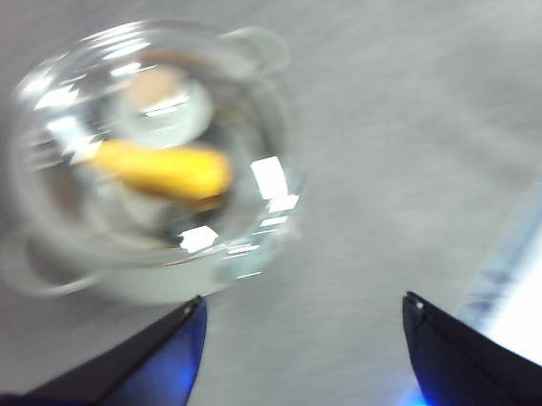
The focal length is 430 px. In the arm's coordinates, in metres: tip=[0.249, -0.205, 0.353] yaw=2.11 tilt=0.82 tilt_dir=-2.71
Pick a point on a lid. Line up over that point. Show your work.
Lid: pixel (159, 105)
Where the gripper would land: (266, 397)
Error right in the image ~ -0.095 m
Error up in the image ~ 0.191 m
Image right, in the arm's axes = (cos(yaw), sin(yaw)) = (cos(2.11), sin(2.11)) = (-0.513, 0.858)
Image up, in the arm's axes = (-sin(yaw), cos(yaw)) = (-0.858, -0.513)
Move = error right * image right + error up * image up = -0.095 * (-0.513, 0.858) + 0.191 * (-0.858, -0.513) = (-0.115, -0.179) m
Goal = tip + move = (0.249, -0.205) + (-0.115, -0.179) = (0.134, -0.384) m
Distance to move = sqrt((-0.115)**2 + (-0.179)**2) = 0.213 m
Already lined up (within 0.02 m)? 0.213 >= 0.02, so no
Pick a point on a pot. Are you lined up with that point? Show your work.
Pot: pixel (145, 268)
Where the gripper would land: (266, 397)
Error right in the image ~ -0.102 m
Error up in the image ~ 0.082 m
Image right, in the arm's axes = (cos(yaw), sin(yaw)) = (cos(2.11), sin(2.11)) = (-0.513, 0.858)
Image up, in the arm's axes = (-sin(yaw), cos(yaw)) = (-0.858, -0.513)
Move = error right * image right + error up * image up = -0.102 * (-0.513, 0.858) + 0.082 * (-0.858, -0.513) = (-0.018, -0.130) m
Goal = tip + move = (0.249, -0.205) + (-0.018, -0.130) = (0.231, -0.335) m
Distance to move = sqrt((-0.018)**2 + (-0.130)**2) = 0.131 m
Lined up (within 0.02 m)? 0.131 >= 0.02, so no
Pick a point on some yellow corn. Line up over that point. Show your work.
Yellow corn: pixel (164, 170)
Where the gripper would land: (266, 397)
Error right in the image ~ -0.094 m
Error up in the image ~ 0.158 m
Image right, in the arm's axes = (cos(yaw), sin(yaw)) = (cos(2.11), sin(2.11)) = (-0.513, 0.858)
Image up, in the arm's axes = (-sin(yaw), cos(yaw)) = (-0.858, -0.513)
Move = error right * image right + error up * image up = -0.094 * (-0.513, 0.858) + 0.158 * (-0.858, -0.513) = (-0.087, -0.162) m
Goal = tip + move = (0.249, -0.205) + (-0.087, -0.162) = (0.162, -0.367) m
Distance to move = sqrt((-0.087)**2 + (-0.162)**2) = 0.184 m
Already lined up (within 0.02 m)? 0.184 >= 0.02, so no
